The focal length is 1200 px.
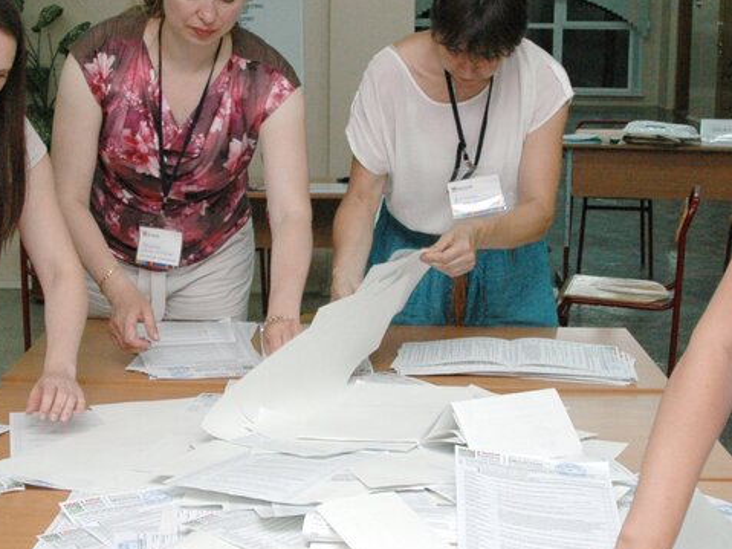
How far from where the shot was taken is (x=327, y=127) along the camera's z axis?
18.9ft

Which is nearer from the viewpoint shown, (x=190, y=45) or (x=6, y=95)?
(x=6, y=95)

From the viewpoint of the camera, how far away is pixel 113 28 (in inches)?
93.6

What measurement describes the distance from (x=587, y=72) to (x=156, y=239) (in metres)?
16.7

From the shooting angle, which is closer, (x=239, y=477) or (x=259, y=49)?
(x=239, y=477)

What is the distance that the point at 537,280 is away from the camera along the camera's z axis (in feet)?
8.75

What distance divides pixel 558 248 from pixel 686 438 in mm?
6549

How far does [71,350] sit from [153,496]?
0.49m

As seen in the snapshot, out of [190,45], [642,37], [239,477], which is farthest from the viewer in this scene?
[642,37]

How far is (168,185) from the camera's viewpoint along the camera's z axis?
2.40m

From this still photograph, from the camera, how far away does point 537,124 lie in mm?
2575

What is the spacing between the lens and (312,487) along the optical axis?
1.54 m

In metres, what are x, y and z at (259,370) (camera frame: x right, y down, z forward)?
(-0.16, 0.14, 1.81)

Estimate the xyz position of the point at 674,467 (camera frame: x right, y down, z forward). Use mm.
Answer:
(319, 199, 1280)

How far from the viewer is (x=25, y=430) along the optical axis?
1.84m

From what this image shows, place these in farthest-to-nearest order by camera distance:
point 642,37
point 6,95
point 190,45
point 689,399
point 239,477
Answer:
1. point 642,37
2. point 190,45
3. point 6,95
4. point 239,477
5. point 689,399

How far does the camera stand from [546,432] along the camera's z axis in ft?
5.73

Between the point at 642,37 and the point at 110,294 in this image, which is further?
the point at 642,37

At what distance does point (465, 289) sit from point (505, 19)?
1.97 ft

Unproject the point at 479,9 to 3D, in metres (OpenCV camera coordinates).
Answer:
(0.22, -0.52, 2.35)

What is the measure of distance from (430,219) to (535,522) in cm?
130

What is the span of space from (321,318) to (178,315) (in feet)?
2.27

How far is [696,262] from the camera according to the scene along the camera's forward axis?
730 cm
